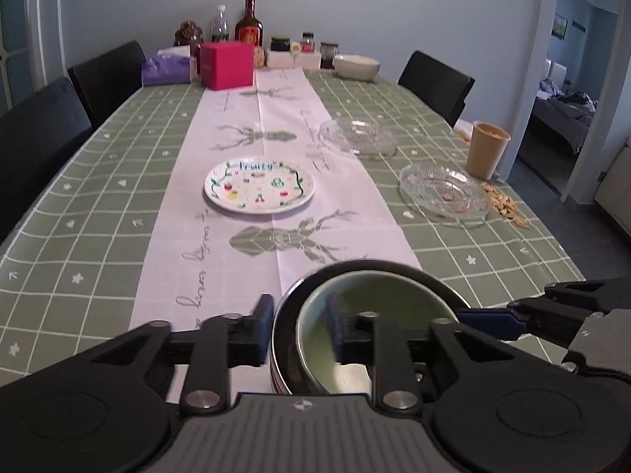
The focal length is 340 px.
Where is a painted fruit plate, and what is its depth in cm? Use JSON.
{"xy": [259, 186], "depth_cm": 44.4}
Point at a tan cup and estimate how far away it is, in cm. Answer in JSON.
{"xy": [487, 149], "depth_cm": 50.5}
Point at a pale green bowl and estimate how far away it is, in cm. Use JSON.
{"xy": [384, 304], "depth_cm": 19.2}
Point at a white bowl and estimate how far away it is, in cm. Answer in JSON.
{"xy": [356, 67], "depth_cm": 92.4}
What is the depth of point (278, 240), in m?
0.37
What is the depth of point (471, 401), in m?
0.05
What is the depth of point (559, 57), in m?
3.52
